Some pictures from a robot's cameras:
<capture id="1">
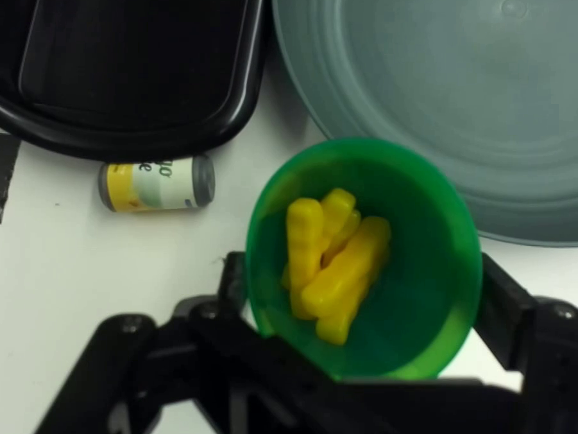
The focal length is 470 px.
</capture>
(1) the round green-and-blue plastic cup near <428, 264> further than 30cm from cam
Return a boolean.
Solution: False
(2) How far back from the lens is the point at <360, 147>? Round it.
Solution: 16cm.
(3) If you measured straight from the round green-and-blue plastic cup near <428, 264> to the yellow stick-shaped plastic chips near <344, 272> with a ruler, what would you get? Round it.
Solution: 3cm.
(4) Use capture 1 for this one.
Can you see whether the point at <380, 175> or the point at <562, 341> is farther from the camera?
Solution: The point at <380, 175>.
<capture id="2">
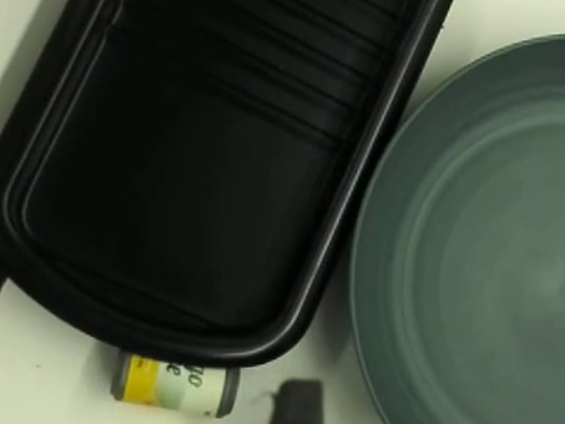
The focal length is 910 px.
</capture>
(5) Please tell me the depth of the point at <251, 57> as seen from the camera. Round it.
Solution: 45cm.
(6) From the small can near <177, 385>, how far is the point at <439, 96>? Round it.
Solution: 18cm.
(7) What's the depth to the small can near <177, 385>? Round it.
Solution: 41cm.
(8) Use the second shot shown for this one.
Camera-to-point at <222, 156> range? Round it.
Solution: 44cm.
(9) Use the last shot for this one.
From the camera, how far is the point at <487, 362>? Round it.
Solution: 46cm.
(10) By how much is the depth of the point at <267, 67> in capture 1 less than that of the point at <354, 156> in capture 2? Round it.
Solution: 18cm.
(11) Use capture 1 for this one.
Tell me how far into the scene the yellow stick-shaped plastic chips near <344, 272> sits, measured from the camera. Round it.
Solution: 18cm.
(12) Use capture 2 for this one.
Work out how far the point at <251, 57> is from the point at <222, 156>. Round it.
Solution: 5cm.
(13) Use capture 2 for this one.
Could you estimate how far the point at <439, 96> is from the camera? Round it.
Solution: 44cm.
